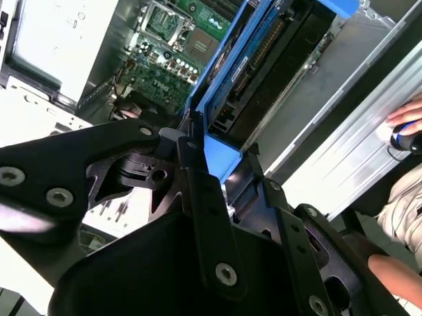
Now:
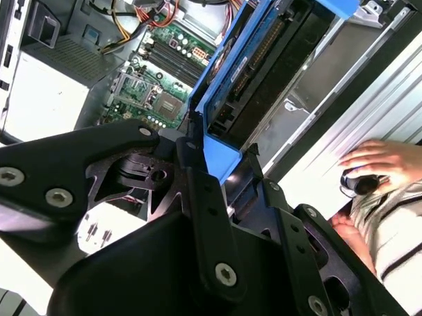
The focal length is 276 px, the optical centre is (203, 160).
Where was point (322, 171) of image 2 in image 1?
[369, 130]
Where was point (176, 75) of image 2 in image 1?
[213, 6]
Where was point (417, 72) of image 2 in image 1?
out of view
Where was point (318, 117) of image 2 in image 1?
[412, 22]
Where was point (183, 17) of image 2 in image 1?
out of view
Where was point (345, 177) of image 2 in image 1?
[397, 135]
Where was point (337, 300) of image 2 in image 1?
on the gripper
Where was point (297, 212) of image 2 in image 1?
on the gripper
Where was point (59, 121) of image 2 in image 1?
[82, 37]
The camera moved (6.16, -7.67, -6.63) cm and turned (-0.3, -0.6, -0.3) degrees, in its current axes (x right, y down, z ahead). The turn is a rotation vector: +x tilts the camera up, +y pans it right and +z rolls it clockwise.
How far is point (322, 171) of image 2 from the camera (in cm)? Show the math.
Match in image 1: (369, 130)
Lens distortion: small
Corrected for the turn = (369, 130) rotated by (0.3, 0.6, 0.3) degrees = (373, 129)
Parallax in x = 373 - 322 = 51 px
Pixels from centre = 373 - 203 = 170 px
Depth = (focal length · move right - pixels from centre · move ahead) / parallax = (276 · 6.16 - 170 · (-6.63)) / 51 = (1700.16 - (-1127.1)) / 51 = 2827.26 / 51 = 55.4 cm
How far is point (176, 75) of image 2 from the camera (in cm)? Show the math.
Match in image 1: (213, 6)
Lens distortion: small
Corrected for the turn = (213, 6) rotated by (0.3, 0.6, 0.3) degrees = (217, 4)
Parallax in y = 4 - 75 = -71 px
Pixels from centre = 4 - 160 = -156 px
Depth = (focal length · move down - pixels from centre · move ahead) / parallax = (276 · (-7.67) - (-156) · (-6.63)) / (-71) = (-2116.92 - 1034.28) / (-71) = -3151.2 / (-71) = 44.4 cm
